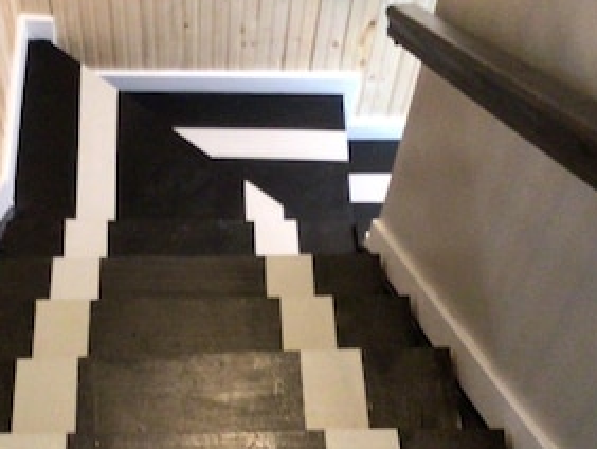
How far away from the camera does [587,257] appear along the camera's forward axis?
129cm

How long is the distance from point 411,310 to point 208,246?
1.05 metres

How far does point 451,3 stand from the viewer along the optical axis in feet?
5.98

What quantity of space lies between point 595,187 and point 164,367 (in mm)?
937

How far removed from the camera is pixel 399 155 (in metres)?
2.21

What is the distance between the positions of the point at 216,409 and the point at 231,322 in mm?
375

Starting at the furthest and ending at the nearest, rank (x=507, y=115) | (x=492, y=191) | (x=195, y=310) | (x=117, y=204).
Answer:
(x=117, y=204)
(x=195, y=310)
(x=492, y=191)
(x=507, y=115)

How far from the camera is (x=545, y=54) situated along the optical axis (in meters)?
1.42

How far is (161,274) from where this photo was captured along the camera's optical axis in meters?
2.28

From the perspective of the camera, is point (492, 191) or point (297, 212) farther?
point (297, 212)

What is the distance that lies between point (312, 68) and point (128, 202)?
103cm

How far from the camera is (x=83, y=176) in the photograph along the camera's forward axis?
10.5 feet

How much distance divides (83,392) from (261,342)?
491 millimetres

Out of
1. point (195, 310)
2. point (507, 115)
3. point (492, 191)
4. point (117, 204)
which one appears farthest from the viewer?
point (117, 204)

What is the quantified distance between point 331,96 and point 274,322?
191 centimetres

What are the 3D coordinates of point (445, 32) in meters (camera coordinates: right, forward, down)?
(0.26, 1.62, -0.35)

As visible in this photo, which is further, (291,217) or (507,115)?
(291,217)

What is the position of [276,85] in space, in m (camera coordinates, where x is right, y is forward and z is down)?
(-0.11, 3.70, -0.59)

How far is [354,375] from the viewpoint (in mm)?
1745

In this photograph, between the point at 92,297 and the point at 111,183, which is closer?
the point at 92,297

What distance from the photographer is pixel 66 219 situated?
3.00m

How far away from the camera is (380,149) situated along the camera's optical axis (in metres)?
3.81

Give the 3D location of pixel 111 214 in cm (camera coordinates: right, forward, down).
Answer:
(-72, 314, -4)
